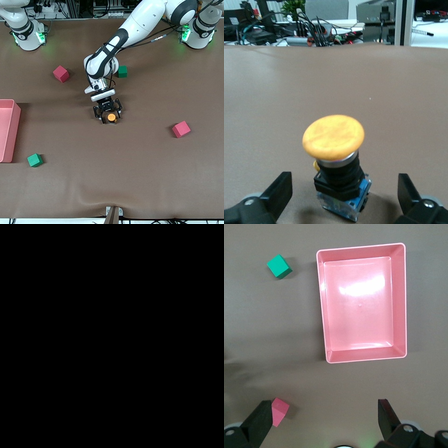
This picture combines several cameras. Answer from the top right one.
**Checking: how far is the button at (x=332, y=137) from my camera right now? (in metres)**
Looks like 0.104 metres.

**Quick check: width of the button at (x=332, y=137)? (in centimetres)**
roughly 3.6 centimetres

